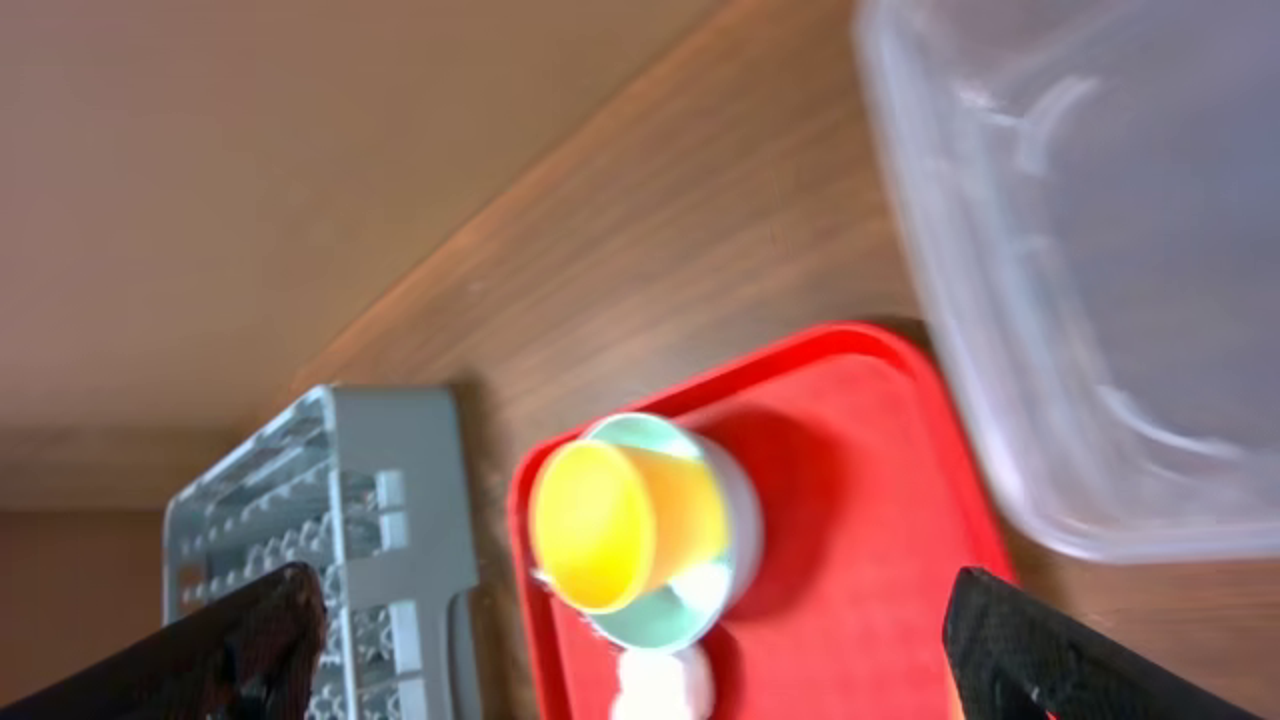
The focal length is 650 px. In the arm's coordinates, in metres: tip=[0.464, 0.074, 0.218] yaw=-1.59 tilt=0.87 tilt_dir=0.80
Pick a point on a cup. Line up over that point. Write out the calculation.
Cup: pixel (615, 513)
Going straight down, the gripper lands at: (992, 498)
Gap right in the image ≈ -0.158 m
Gap up in the image ≈ -0.014 m
Image right, in the arm's axes = (cos(yaw), sin(yaw)) = (cos(-1.59), sin(-1.59)) = (-0.019, -1.000)
Image up, in the arm's axes = (-sin(yaw), cos(yaw)) = (1.000, -0.019)
Move = gap right × image right + gap up × image up = -0.158 × (-0.019, -1.000) + (-0.014) × (1.000, -0.019) = (-0.011, 0.158) m
New position = tip + move = (0.464, 0.074) + (-0.011, 0.158) = (0.453, 0.232) m
Distance to move = √((-0.011)² + 0.158²) = 0.158 m
Lined up to begin with (within 0.02 m)? 0.158 ≥ 0.02, so no
